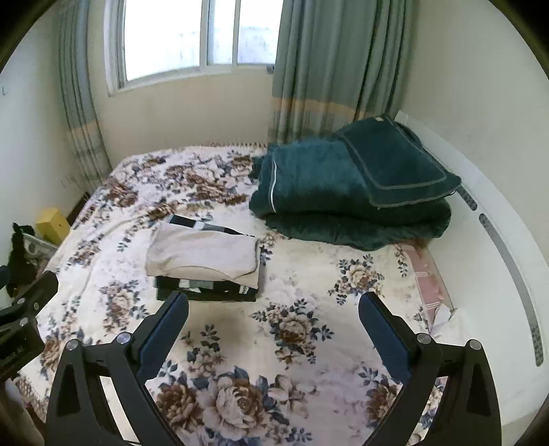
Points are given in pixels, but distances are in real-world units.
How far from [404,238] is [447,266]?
297 mm

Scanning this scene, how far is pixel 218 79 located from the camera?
1.13m

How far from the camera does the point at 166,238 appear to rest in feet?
1.74

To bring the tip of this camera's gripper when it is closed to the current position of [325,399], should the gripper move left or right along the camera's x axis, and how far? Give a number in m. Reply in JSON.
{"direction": "right", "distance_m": 0.142}

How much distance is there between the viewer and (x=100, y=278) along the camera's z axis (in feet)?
1.95

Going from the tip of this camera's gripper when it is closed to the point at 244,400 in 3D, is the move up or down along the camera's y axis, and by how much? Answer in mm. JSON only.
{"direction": "down", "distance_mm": 405}

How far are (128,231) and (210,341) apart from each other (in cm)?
59.1

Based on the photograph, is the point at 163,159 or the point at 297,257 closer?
the point at 297,257

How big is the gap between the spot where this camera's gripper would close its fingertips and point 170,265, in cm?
45.2

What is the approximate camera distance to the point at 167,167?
1083mm

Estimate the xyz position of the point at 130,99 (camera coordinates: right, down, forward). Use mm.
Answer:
(-1123, -1038, 1139)

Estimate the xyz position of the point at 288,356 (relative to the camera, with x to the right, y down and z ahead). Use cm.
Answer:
(4.4, 35.2, 52.3)

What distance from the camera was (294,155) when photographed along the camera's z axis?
80.1 cm

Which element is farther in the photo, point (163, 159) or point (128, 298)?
point (163, 159)

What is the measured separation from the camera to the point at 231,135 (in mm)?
1427

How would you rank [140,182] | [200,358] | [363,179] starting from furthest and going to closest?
[140,182] → [363,179] → [200,358]

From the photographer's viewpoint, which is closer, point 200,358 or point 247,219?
point 200,358

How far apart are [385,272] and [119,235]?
3.627 ft

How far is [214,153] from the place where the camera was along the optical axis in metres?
1.18

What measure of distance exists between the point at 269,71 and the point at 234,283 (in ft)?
4.29

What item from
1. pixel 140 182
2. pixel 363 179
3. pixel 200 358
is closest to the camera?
pixel 200 358

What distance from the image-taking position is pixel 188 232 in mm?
576

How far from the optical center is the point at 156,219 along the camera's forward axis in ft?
2.66

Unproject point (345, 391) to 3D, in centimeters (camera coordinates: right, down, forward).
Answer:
(20.4, 45.1, 44.4)

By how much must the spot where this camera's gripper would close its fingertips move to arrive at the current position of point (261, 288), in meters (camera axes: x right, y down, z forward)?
(-0.036, 0.146, 0.531)

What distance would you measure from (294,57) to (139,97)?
117.1cm

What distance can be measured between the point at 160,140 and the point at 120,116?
1.525 feet
